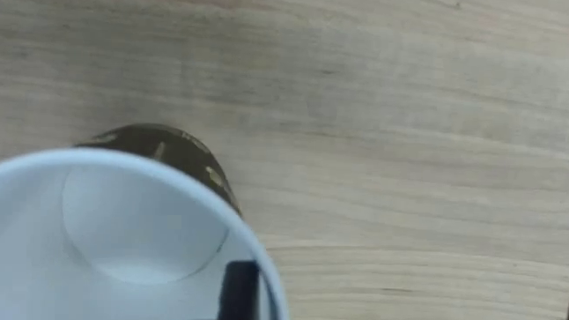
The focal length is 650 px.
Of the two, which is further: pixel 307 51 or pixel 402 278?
pixel 402 278

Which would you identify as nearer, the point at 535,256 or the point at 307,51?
the point at 307,51

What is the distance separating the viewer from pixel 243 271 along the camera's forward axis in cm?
14.9

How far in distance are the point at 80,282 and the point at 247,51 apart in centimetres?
10.4

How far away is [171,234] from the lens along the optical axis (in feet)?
0.819

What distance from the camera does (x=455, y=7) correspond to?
0.763 ft

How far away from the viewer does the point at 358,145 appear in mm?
246

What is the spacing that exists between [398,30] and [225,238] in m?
0.101

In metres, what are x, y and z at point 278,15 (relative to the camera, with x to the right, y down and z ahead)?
(-0.002, -0.050, 0.233)

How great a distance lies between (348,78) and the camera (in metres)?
0.239

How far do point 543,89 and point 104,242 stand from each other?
0.175 m

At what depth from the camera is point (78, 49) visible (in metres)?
0.237

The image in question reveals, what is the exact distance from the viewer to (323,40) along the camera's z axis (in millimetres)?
236

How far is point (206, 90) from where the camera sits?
24.1cm

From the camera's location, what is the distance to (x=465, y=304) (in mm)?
263

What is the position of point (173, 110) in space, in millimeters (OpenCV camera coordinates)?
(-41, -18, 242)

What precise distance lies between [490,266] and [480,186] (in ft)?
0.115

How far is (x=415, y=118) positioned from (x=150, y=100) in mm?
98

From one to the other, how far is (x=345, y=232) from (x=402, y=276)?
0.100ft

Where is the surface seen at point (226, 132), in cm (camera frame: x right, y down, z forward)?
(-2.1, -1.0, 24.4)
